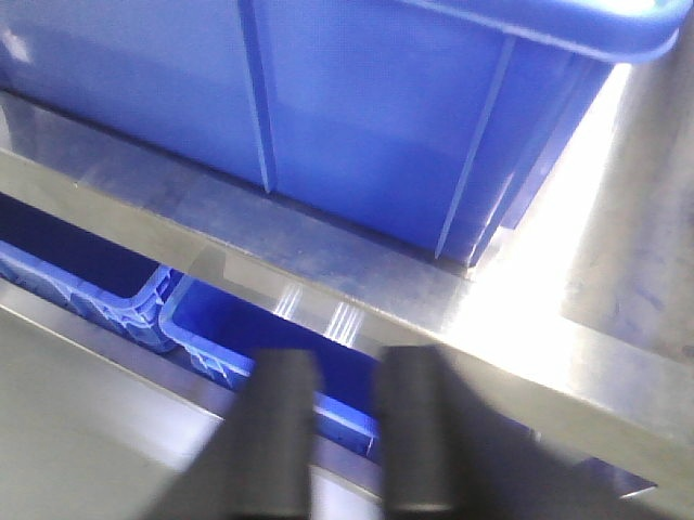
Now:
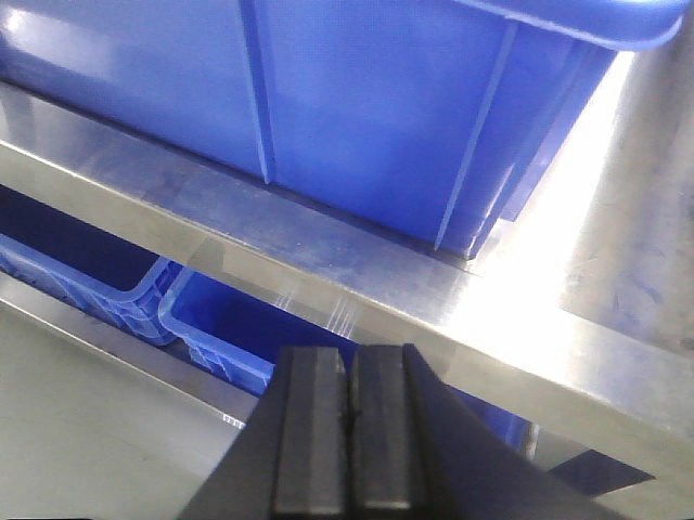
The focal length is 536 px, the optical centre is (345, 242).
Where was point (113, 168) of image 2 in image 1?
[114, 177]
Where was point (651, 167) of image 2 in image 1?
[650, 174]
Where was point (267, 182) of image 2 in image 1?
[268, 191]
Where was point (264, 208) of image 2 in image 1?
[264, 216]
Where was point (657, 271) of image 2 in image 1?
[658, 278]
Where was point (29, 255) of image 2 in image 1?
[30, 262]
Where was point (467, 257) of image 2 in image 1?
[468, 265]
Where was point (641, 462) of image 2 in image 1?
[643, 469]
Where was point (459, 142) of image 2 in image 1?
[459, 151]
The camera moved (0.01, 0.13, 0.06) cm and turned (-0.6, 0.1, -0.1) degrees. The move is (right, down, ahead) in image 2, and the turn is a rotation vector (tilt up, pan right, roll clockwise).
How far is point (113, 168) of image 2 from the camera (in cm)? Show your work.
Match in image 1: (114, 177)
Lens distortion: small
With the camera's turn undone = (114, 177) rotated by (0.6, -0.1, 0.1) degrees = (113, 171)
Shift in y = 171 - 168 = 3 px, too small to triangulate
Estimated depth ≈ 30.0 cm
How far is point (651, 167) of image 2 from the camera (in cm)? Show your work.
Match in image 1: (650, 174)
Lens distortion: small
With the camera's turn undone = (650, 174) rotated by (0.6, -0.1, 0.1) degrees = (649, 169)
Shift in x = 649 - 651 = -2 px, too small to triangulate
Estimated depth ≈ 33.5 cm
